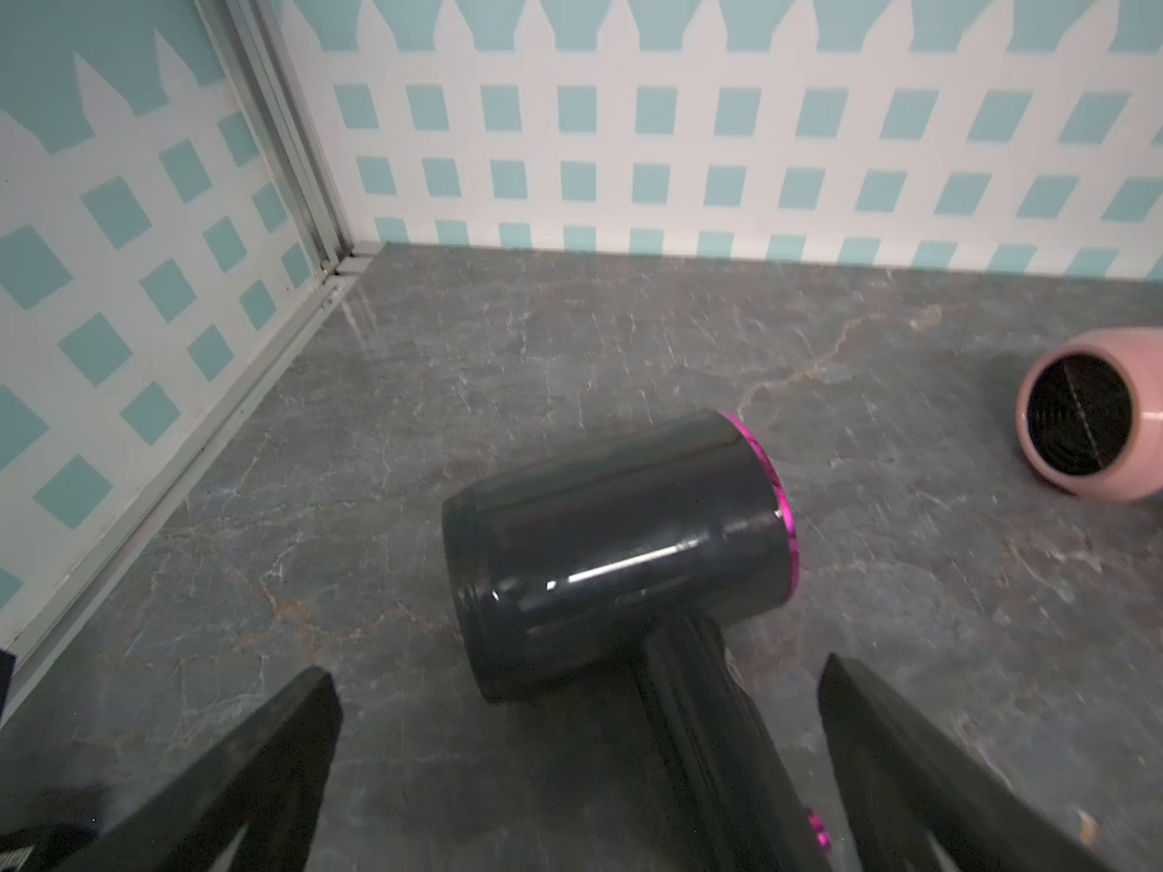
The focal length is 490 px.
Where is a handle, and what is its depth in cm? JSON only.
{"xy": [752, 812], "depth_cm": 12.7}
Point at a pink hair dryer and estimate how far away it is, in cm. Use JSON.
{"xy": [1145, 404], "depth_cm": 19.5}
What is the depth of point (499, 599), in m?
0.143
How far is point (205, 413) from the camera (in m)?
0.356
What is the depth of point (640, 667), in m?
0.155
